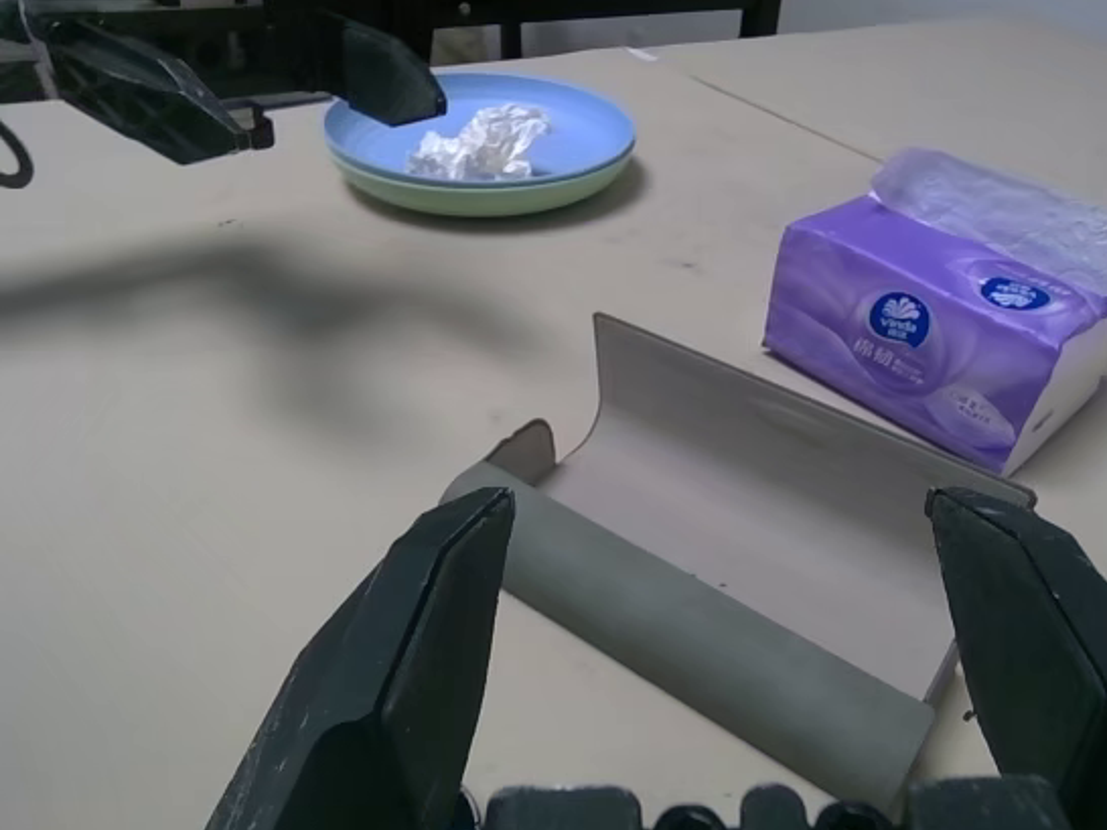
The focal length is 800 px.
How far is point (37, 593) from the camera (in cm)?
23.1
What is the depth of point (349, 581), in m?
0.24
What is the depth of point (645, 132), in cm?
60.3
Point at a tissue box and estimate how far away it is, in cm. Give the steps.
Position in the image: (939, 331)
Edge pixels: (773, 292), (1098, 378)
Span in pixels = √((1098 - 773)² + (378 - 292)²) = 336 px
Physical span ≈ 13.4 cm
Depth = focal length × physical span / span in pixels = 800 × 13.4 / 336 = 31.9 cm
